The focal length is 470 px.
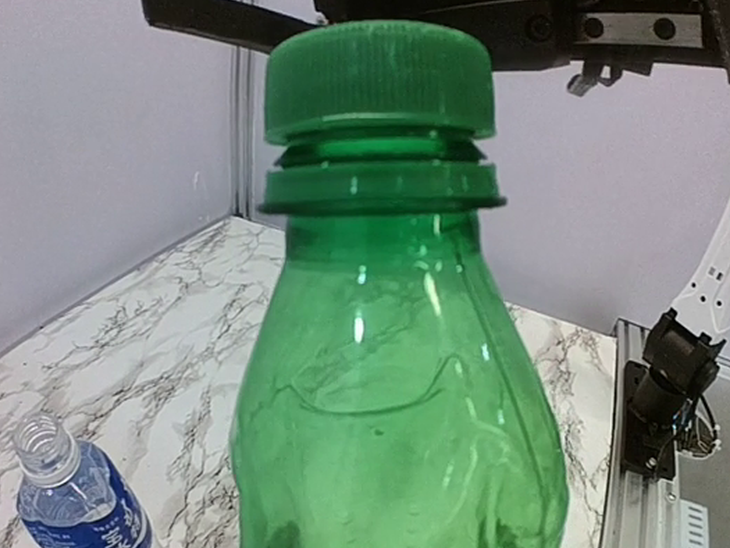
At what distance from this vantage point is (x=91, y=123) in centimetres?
55.5

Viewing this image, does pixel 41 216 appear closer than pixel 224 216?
Yes

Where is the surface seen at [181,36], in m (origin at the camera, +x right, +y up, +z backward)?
(-0.291, 0.375, -0.642)

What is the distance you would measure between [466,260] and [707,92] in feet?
2.149

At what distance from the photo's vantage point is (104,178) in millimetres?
609

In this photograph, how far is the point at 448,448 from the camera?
0.049 m

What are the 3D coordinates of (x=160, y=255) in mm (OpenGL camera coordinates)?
(-335, 34, -722)

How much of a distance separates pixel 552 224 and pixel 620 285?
0.483 ft

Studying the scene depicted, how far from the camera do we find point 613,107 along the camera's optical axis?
553 millimetres

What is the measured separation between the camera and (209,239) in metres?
0.776

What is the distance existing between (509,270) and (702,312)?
36.8 centimetres

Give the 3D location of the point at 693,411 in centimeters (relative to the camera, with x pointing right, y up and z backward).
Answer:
(37.8, -15.3, -43.3)

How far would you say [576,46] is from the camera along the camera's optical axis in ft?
0.296

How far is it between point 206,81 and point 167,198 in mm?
209

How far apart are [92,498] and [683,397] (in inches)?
21.03

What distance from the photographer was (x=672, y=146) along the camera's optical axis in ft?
1.761

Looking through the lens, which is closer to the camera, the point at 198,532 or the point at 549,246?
the point at 198,532

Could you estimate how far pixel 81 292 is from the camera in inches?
24.31

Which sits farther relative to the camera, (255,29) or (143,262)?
(143,262)

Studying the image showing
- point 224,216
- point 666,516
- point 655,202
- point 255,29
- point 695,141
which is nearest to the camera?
point 255,29

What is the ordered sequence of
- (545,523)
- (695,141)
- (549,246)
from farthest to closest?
(549,246) > (695,141) > (545,523)

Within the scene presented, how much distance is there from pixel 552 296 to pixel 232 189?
621 mm

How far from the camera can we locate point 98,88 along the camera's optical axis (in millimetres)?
546
